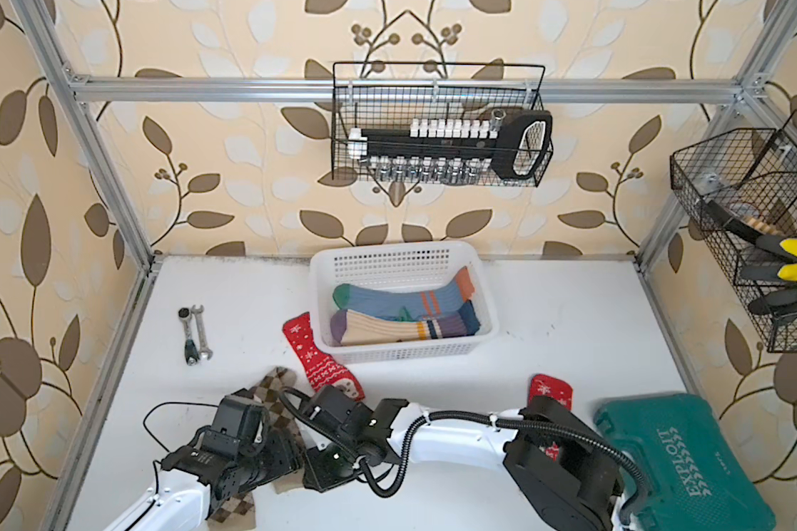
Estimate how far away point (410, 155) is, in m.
0.870
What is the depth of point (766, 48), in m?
0.867
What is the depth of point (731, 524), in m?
0.798
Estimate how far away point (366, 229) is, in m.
1.206
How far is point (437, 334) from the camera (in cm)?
106.3
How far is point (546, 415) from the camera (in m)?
0.541
